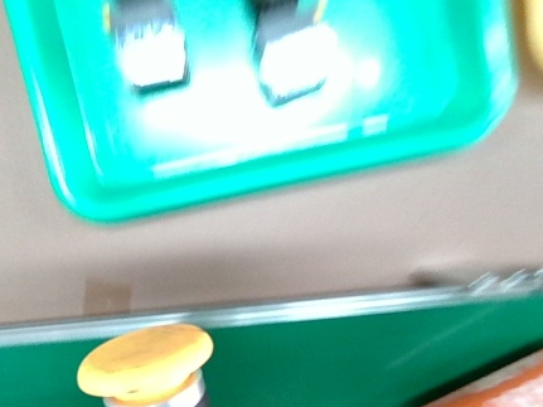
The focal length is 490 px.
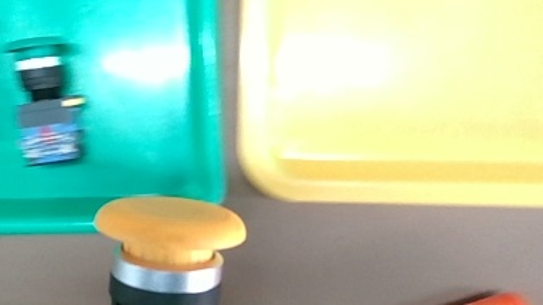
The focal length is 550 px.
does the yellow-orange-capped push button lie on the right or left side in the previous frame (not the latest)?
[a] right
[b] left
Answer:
b
